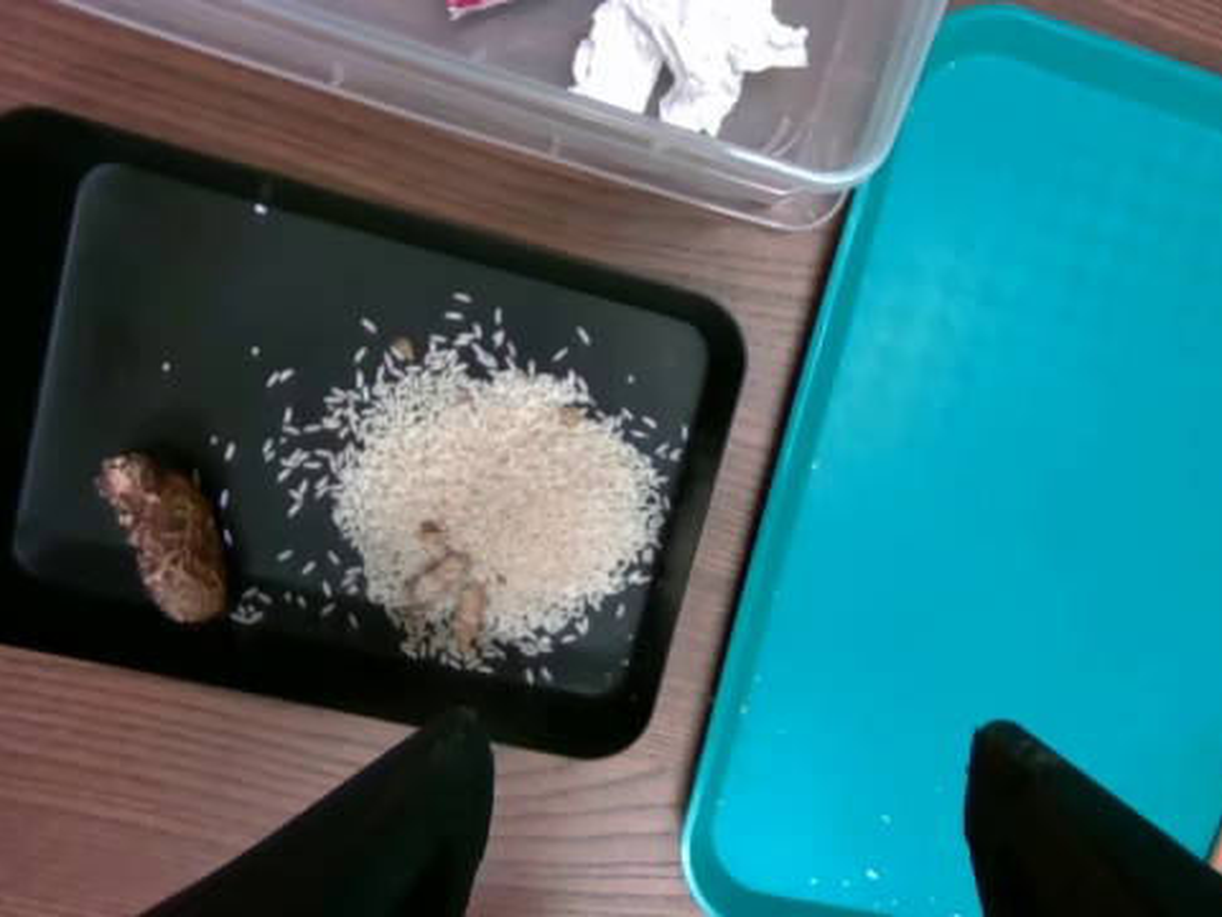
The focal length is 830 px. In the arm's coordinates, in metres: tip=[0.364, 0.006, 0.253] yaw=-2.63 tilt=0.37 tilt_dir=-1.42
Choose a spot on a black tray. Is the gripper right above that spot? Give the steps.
Black tray: at (151, 255)
Where the gripper would land: (649, 473)
Offset right in the picture ≈ -0.189 m
Offset up in the picture ≈ 0.086 m
Picture right, in the arm's axes = (cos(yaw), sin(yaw)) = (cos(-2.63), sin(-2.63)) = (-0.872, -0.490)
Picture up, in the arm's axes = (-sin(yaw), cos(yaw)) = (0.490, -0.872)
Move = offset right · picture right + offset up · picture up = -0.189 · (-0.872, -0.490) + 0.086 · (0.490, -0.872) = (0.207, 0.018) m
Target = tip + move = (0.364, 0.006) + (0.207, 0.018) = (0.571, 0.024) m
Length of the move = √(0.207² + 0.018²) = 0.208 m
Lined up (within 0.02 m)? 0.208 ≥ 0.02, so no
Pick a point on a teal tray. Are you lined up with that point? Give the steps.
Teal tray: at (1164, 309)
Where the gripper would land: (649, 473)
Offset right in the picture ≈ 0.230 m
Offset up in the picture ≈ 0.071 m
Picture right, in the arm's axes = (cos(yaw), sin(yaw)) = (cos(-2.63), sin(-2.63)) = (-0.872, -0.490)
Picture up, in the arm's axes = (-sin(yaw), cos(yaw)) = (0.490, -0.872)
Move = offset right · picture right + offset up · picture up = 0.230 · (-0.872, -0.490) + 0.071 · (0.490, -0.872) = (-0.166, -0.175) m
Target = tip + move = (0.364, 0.006) + (-0.166, -0.175) = (0.198, -0.169) m
Length of the move = √((-0.166)² + (-0.175)²) = 0.241 m
Lined up (within 0.02 m)? 0.241 ≥ 0.02, so no
